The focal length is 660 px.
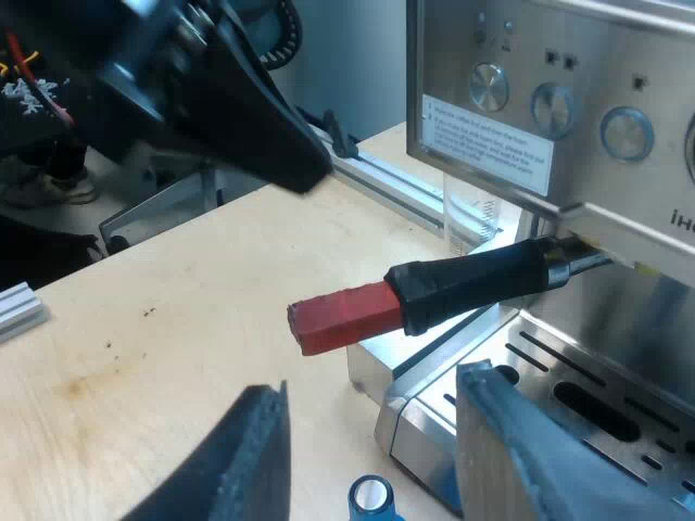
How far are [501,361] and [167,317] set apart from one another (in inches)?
11.76

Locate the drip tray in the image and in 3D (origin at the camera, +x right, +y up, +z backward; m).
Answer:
(586,380), at (0.148, -0.070, -0.431)

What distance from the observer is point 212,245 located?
66.7 cm

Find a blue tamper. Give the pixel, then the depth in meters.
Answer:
(369, 499), 0.357 meters

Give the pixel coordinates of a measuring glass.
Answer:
(472, 224)

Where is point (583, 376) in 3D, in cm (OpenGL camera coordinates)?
(14.8, -6.8, -43.5)

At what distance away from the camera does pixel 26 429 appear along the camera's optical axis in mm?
498

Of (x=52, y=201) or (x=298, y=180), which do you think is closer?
(x=298, y=180)

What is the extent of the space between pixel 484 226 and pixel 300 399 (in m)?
0.207

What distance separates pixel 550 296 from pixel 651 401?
91mm

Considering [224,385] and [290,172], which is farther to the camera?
[224,385]

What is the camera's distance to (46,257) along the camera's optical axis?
175.2cm

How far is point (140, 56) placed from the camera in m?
0.216

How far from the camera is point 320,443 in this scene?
0.471 meters

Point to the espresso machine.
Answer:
(510, 98)

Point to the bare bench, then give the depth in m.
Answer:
[163,348], 0.556 m

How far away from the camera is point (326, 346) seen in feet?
0.945

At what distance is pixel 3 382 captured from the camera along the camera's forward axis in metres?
0.536

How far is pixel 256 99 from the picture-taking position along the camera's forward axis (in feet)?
0.857

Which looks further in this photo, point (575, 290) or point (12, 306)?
point (12, 306)

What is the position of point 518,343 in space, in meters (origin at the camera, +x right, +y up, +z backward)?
(0.111, -0.049, -0.459)

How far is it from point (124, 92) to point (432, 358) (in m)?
0.304
